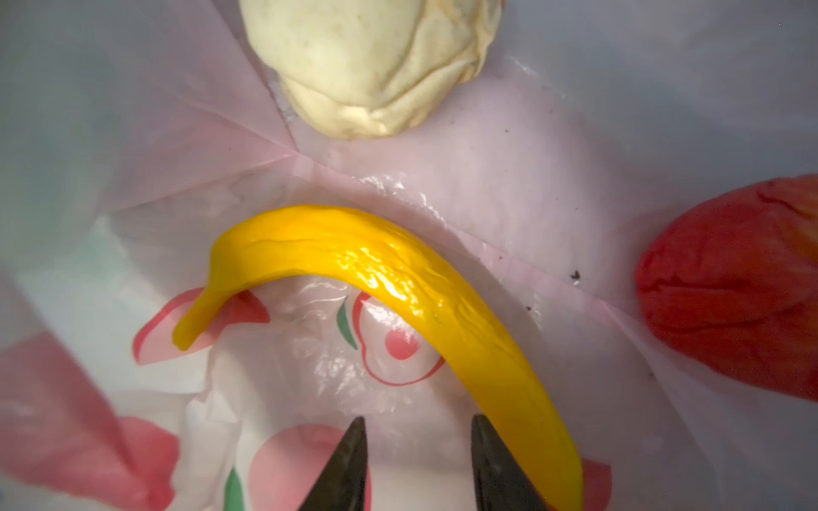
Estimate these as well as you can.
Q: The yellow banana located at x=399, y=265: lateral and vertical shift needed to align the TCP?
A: Approximately 0.5 centimetres to the left and 3.8 centimetres up.
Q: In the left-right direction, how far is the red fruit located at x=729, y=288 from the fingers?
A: 10.6 centimetres to the right or so.
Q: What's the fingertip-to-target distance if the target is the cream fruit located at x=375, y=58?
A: I estimate 10.6 centimetres.
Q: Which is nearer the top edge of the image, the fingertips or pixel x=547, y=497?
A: The fingertips are closer to the top edge than pixel x=547, y=497.
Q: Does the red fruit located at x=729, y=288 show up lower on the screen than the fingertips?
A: No.
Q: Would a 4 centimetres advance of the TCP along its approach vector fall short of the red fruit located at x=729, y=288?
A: No.
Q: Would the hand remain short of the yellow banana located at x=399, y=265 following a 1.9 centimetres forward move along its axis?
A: Yes.
